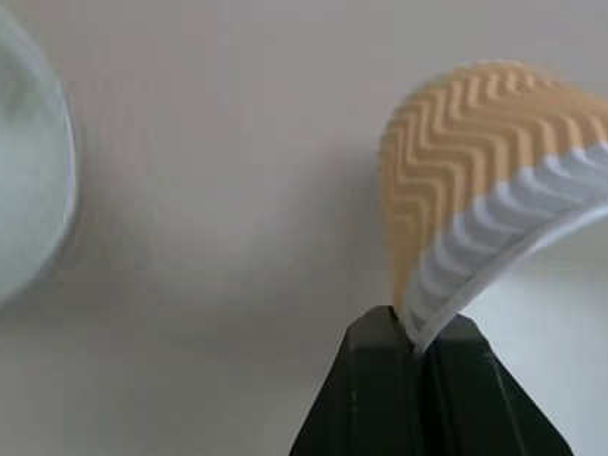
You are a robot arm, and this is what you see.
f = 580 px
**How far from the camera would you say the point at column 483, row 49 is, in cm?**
Approximately 22.3 cm

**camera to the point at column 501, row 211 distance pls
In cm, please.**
Approximately 7.2 cm

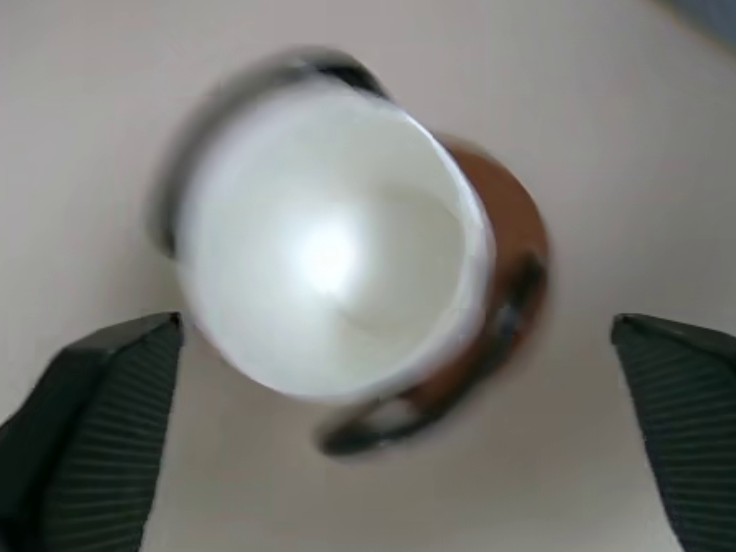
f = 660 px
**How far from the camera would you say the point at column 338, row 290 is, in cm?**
Approximately 20.6 cm

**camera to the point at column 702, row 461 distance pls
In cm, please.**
Approximately 8.2 cm

